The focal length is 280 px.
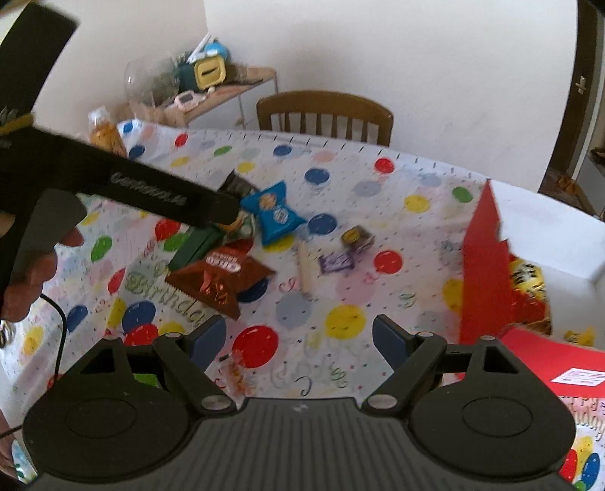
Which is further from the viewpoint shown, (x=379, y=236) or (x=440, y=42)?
(x=440, y=42)

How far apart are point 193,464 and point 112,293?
37.1 cm

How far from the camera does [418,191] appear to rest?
0.433 meters

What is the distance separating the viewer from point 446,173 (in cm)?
46.9

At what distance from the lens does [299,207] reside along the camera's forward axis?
1.375 ft

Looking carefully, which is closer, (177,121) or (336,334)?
(336,334)

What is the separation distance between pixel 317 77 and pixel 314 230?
3.199 ft

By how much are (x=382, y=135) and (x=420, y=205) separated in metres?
0.439

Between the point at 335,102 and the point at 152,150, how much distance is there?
54.7cm

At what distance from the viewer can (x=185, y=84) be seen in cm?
88.9

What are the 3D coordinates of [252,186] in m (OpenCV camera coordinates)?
(-0.069, -0.098, 0.407)

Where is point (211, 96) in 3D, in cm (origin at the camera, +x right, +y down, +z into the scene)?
(-32.0, -56.6, 88.0)

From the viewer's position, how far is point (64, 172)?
0.255 feet

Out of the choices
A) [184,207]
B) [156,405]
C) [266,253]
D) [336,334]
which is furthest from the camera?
[266,253]

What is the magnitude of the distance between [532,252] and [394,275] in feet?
0.728

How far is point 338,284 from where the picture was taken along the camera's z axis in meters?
0.316

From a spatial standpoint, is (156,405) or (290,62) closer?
(156,405)

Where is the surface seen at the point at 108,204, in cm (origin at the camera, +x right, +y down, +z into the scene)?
(-37.8, -9.5, 46.2)

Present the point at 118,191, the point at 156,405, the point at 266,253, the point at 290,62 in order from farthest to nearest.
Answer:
1. the point at 290,62
2. the point at 266,253
3. the point at 118,191
4. the point at 156,405

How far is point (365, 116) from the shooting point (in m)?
0.750

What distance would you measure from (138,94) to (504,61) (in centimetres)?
133.5

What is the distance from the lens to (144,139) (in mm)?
631

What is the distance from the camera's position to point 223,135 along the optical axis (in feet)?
2.075
